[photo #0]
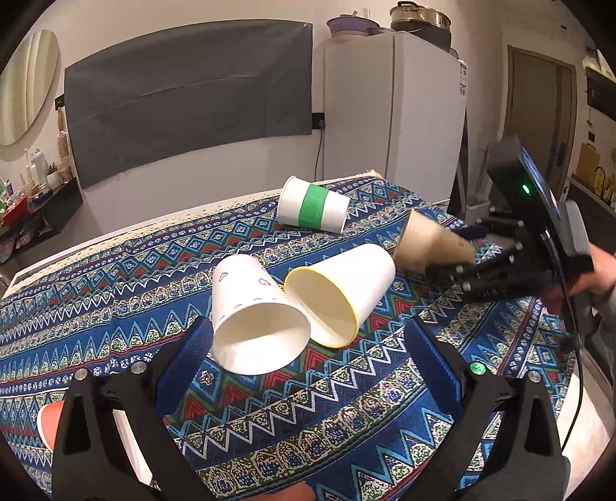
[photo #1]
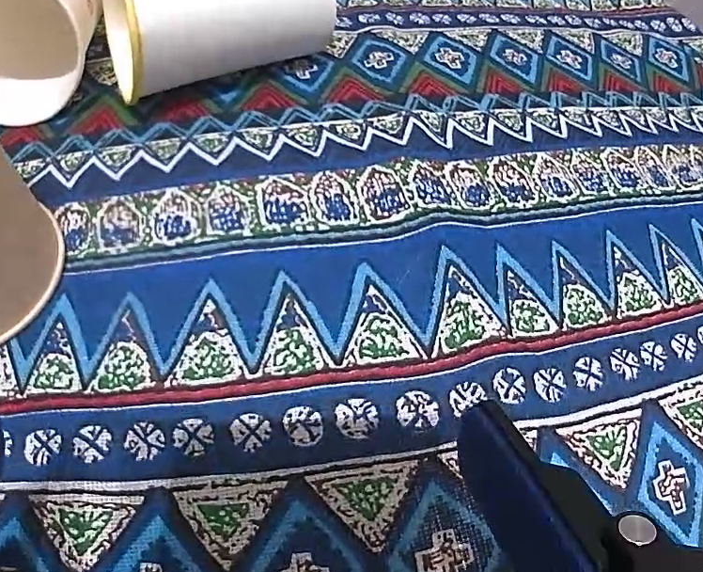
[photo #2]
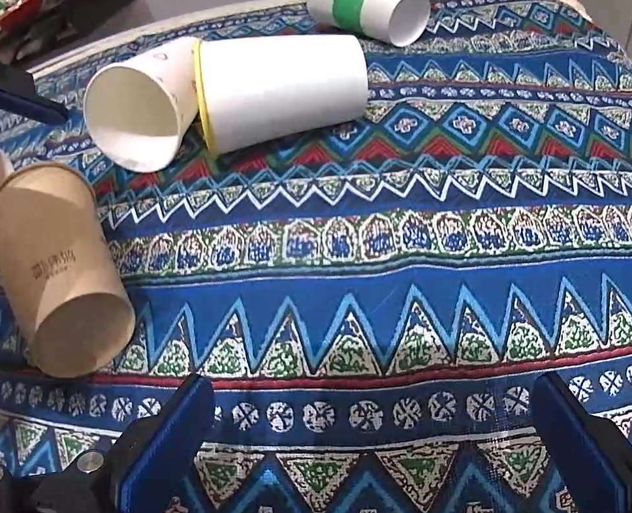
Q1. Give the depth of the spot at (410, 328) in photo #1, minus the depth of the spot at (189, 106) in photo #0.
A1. -58.6 centimetres.

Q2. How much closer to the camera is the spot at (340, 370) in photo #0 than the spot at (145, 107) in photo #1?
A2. 5.3 centimetres.

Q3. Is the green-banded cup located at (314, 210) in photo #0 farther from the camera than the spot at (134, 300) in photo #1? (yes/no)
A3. Yes.

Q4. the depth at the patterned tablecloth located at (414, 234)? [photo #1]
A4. 19.4 centimetres.

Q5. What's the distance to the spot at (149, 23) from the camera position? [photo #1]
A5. 18.2 centimetres.

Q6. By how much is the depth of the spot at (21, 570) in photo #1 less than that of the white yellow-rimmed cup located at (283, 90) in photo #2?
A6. 7.9 centimetres.

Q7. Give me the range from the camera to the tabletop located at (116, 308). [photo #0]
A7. 20.7 centimetres.

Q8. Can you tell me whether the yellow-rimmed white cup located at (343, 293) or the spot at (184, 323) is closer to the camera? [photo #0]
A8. The yellow-rimmed white cup located at (343, 293).

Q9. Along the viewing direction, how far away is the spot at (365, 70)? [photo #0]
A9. 70.6 centimetres.

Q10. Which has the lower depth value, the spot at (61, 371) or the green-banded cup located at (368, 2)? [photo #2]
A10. The spot at (61, 371).

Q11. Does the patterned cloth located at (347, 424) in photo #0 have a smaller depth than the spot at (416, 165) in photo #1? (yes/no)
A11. Yes.

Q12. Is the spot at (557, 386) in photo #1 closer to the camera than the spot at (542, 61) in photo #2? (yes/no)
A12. Yes.

